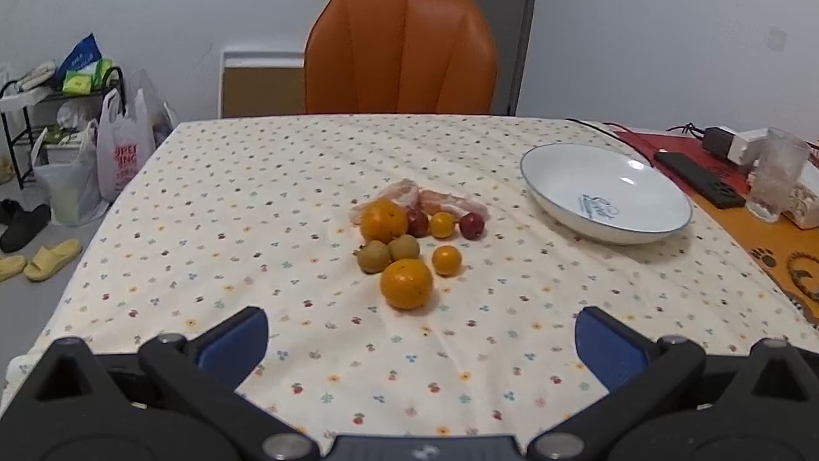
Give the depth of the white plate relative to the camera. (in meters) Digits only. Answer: 0.540
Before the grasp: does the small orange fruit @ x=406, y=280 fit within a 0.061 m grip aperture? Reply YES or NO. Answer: YES.
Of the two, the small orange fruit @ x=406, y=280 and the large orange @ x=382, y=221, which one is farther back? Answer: large orange
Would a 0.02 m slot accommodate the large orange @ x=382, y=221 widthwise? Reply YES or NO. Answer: NO.
